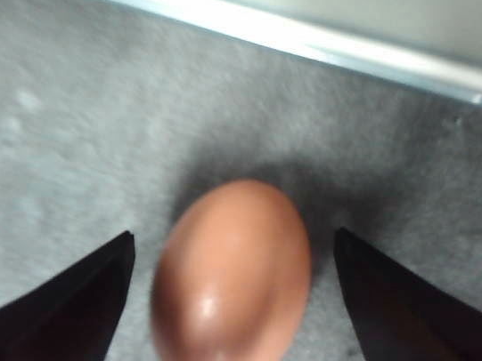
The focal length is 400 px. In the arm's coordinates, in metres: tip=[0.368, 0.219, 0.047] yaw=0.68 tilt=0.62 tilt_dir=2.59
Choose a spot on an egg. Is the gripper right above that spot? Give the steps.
Egg: pixel (234, 272)
Going straight down, the gripper lands at: (236, 242)
Gap right in the picture ≈ 0.004 m
Gap up in the picture ≈ -0.007 m
Picture right, in the arm's axes = (cos(yaw), sin(yaw)) = (cos(0.68), sin(0.68)) = (0.778, 0.629)
Picture up, in the arm's axes = (-sin(yaw), cos(yaw)) = (-0.629, 0.778)
Move = gap right * picture right + gap up * picture up = 0.004 * (0.778, 0.629) + (-0.007) * (-0.629, 0.778) = (0.008, -0.003) m
Target = tip + move = (0.368, 0.219) + (0.008, -0.003) = (0.376, 0.216) m
Length of the move = sqrt(0.008^2 + (-0.003)^2) = 0.009 m
Lined up (within 0.02 m)? 0.009 < 0.02, so yes
